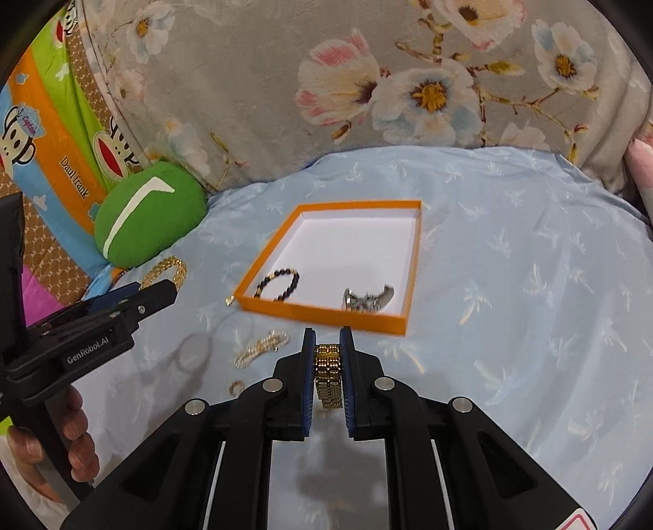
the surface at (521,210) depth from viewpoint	288 millimeters
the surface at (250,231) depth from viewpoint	460 millimeters
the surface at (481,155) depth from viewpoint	384 millimeters
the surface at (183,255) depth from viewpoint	481 millimeters
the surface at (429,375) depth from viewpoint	197 millimeters
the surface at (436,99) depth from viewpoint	352 millimeters
